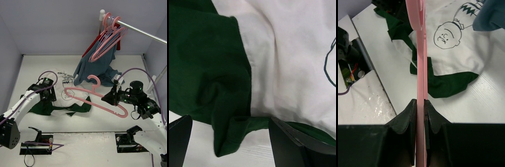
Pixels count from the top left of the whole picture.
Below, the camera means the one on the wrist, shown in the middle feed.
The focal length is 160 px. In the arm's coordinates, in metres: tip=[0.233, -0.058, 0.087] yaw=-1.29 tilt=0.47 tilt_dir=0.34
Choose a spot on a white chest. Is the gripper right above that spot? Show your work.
White chest: at (298, 61)
Spot straight below the gripper: (230, 104)
Offset right in the image: about 0.073 m
Offset up in the image: about 0.044 m
Image right, in the arm's axes = (cos(yaw), sin(yaw)) = (cos(-1.29), sin(-1.29)) = (0.277, -0.961)
Image up, in the arm's axes = (-sin(yaw), cos(yaw)) = (0.961, 0.277)
Move = offset right * image right + offset up * image up = 0.073 * (0.277, -0.961) + 0.044 * (0.961, 0.277) = (0.063, -0.058) m
Goal = tip + move = (0.233, -0.058) + (0.063, -0.058) = (0.296, -0.116) m
Distance to move = sqrt(0.063^2 + (-0.058)^2) = 0.086 m
Lined up (within 0.02 m)? 0.086 >= 0.02, so no
